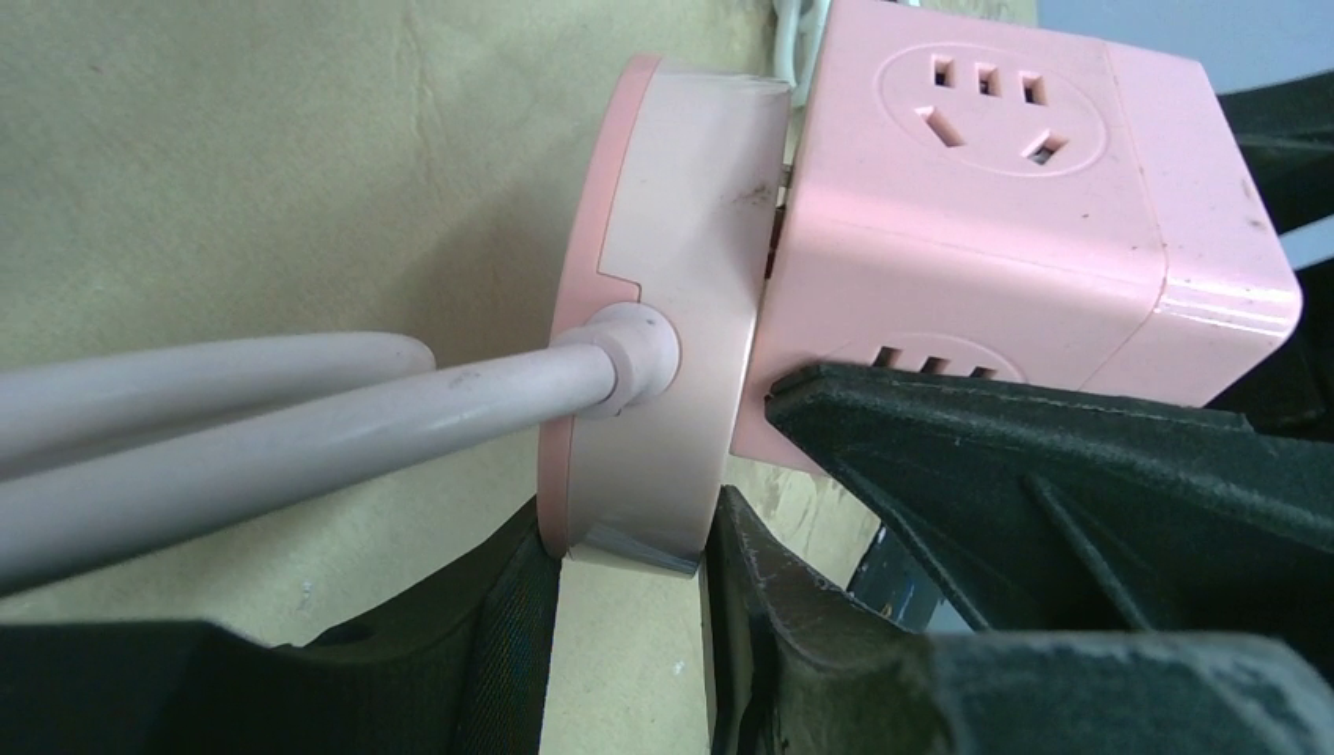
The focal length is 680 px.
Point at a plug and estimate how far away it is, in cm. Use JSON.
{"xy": [1031, 239], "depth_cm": 7.8}
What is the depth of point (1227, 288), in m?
0.075
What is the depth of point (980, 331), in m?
0.084
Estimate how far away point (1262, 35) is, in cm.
48.1
